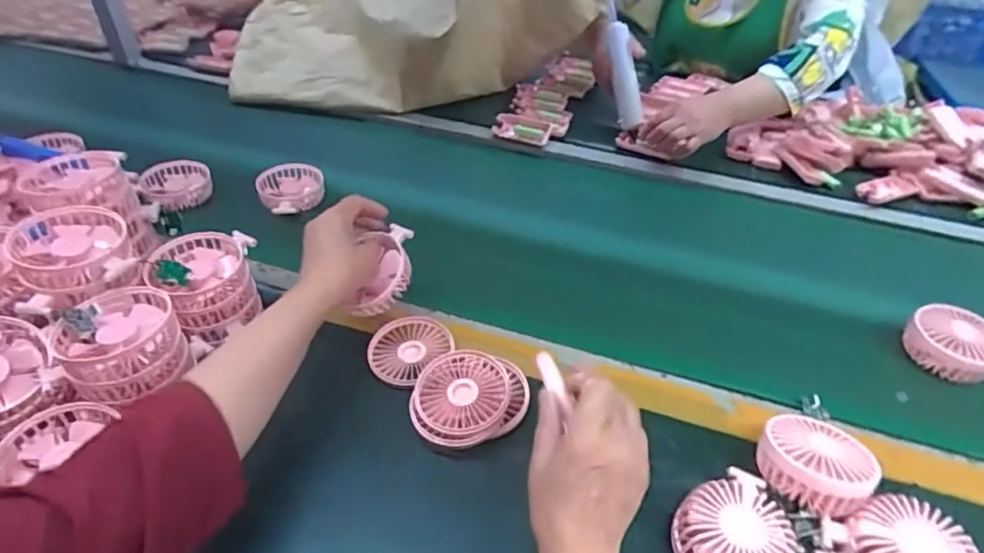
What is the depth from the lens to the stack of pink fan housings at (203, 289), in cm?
60.8
